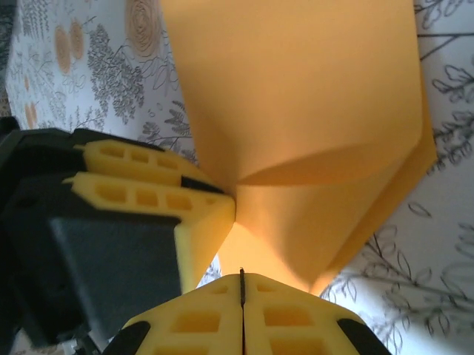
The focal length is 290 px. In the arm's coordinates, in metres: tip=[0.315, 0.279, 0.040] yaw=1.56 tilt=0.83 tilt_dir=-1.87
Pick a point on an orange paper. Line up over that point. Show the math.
Orange paper: at (301, 89)
Where the gripper would land: (287, 261)
Gap right in the image ≈ 0.003 m
Gap up in the image ≈ 0.062 m
Image right, in the arm's axes = (cos(yaw), sin(yaw)) = (cos(1.56), sin(1.56)) = (0.011, 1.000)
Image up, in the arm's axes = (-sin(yaw), cos(yaw)) = (-1.000, 0.011)
Move = gap right · image right + gap up · image up = 0.003 · (0.011, 1.000) + 0.062 · (-1.000, 0.011) = (-0.062, 0.004) m
Goal = tip + move = (0.315, 0.279) + (-0.062, 0.004) = (0.253, 0.283) m
Length of the move = √((-0.062)² + 0.004²) = 0.062 m
Lined up before moving (within 0.02 m)? 0.062 ≥ 0.02, so no
